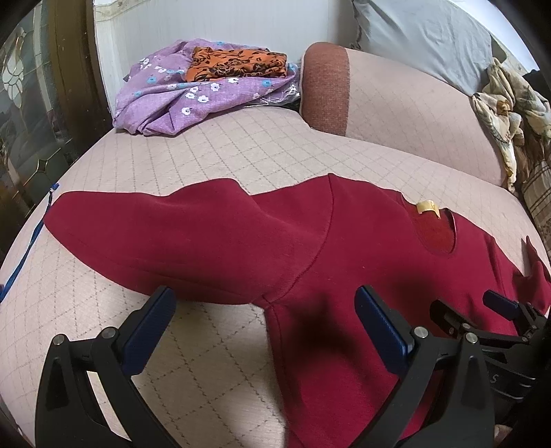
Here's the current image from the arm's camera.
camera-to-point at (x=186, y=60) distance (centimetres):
45
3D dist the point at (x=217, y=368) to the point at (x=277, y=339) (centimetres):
5
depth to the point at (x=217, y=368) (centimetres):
12
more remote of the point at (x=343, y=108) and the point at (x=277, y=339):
point at (x=343, y=108)
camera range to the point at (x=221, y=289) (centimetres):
15
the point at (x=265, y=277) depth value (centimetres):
15
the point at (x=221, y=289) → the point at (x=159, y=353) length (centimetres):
8
